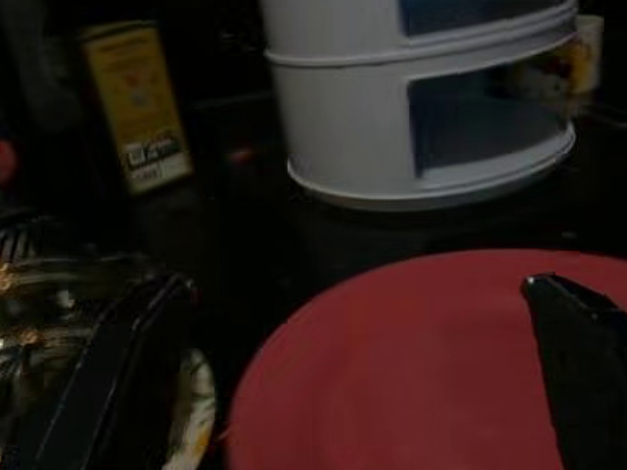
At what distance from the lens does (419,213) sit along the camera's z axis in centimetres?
45.9

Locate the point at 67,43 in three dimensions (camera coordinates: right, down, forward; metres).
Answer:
(-0.201, -0.157, 0.507)

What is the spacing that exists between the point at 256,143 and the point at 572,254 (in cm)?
39.4

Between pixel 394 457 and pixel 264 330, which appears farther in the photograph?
pixel 264 330

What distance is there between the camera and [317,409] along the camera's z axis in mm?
276

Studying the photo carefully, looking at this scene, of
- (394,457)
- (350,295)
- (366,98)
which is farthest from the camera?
(366,98)

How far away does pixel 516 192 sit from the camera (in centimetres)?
46.3

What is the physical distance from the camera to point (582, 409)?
0.289 ft

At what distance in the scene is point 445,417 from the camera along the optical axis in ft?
0.88

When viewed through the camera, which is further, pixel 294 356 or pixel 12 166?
pixel 12 166

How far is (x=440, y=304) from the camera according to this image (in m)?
0.34

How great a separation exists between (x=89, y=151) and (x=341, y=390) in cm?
33.7

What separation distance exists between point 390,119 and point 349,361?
0.19m

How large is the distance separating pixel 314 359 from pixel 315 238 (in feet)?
0.52

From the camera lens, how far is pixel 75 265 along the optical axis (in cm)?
32.2

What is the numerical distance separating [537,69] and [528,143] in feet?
0.34

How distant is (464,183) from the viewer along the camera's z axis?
1.485 feet

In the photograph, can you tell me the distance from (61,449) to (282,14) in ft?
1.35

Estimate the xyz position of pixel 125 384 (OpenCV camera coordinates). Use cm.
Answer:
(-2.3, 1.8, 7.7)

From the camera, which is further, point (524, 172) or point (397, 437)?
point (524, 172)

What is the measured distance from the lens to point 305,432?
10.33 inches

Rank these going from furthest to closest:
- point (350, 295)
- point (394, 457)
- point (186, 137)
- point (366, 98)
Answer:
point (186, 137) → point (366, 98) → point (350, 295) → point (394, 457)

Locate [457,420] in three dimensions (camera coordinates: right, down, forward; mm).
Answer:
(61, 79, 267)
